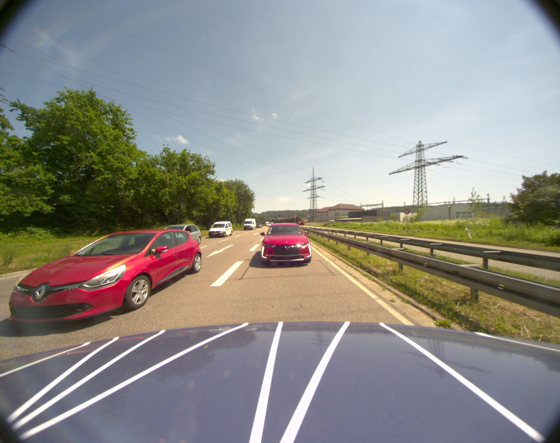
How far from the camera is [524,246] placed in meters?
12.8

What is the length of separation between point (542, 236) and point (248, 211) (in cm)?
7216

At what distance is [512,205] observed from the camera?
74.9 ft

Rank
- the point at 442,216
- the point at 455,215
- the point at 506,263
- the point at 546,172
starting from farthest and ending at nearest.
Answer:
the point at 442,216, the point at 455,215, the point at 546,172, the point at 506,263

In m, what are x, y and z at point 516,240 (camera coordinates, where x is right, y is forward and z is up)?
(16.75, 13.98, -1.22)

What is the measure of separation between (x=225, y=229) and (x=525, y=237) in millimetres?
24874

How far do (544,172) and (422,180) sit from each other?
34259 mm

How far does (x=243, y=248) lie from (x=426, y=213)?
132ft

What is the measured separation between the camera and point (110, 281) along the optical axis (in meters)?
3.31

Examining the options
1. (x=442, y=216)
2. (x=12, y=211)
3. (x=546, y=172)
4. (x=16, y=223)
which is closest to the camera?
(x=12, y=211)

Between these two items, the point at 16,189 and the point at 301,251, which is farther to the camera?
the point at 16,189

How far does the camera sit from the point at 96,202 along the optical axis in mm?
21133

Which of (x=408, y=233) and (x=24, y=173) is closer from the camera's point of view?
(x=24, y=173)

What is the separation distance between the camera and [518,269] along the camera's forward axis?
16.5 ft

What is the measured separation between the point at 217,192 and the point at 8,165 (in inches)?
857

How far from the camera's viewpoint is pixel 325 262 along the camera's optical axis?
780cm

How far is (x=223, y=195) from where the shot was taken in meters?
33.5

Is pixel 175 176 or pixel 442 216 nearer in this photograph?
pixel 175 176

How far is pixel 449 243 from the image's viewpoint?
653 inches

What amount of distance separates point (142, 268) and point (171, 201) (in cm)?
1881

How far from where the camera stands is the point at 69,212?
59.3 ft

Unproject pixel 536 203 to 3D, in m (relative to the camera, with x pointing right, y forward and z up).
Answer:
(23.68, 18.25, 1.90)

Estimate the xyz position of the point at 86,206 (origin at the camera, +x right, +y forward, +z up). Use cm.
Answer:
(-1876, 1899, 161)
